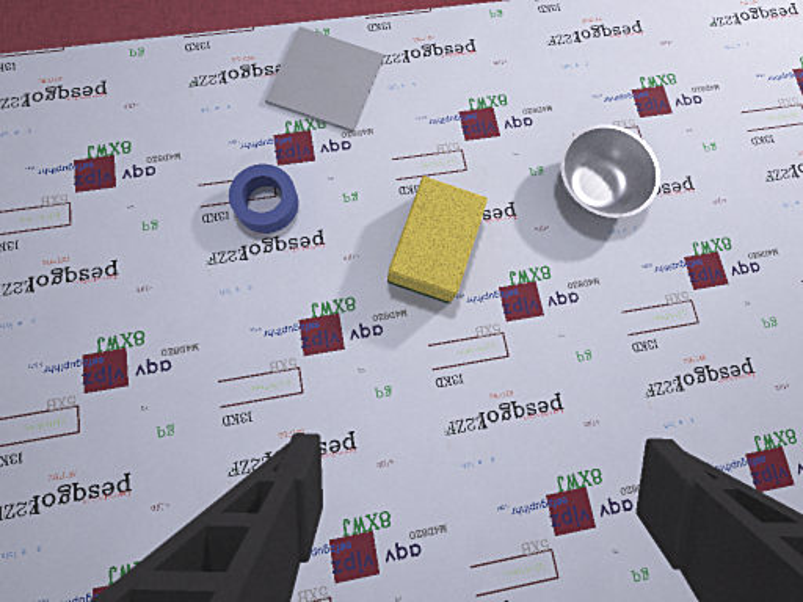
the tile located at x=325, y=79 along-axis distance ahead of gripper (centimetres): 38
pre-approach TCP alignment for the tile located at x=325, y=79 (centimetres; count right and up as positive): -9, 15
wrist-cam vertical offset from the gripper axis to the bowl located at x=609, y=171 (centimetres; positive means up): 7
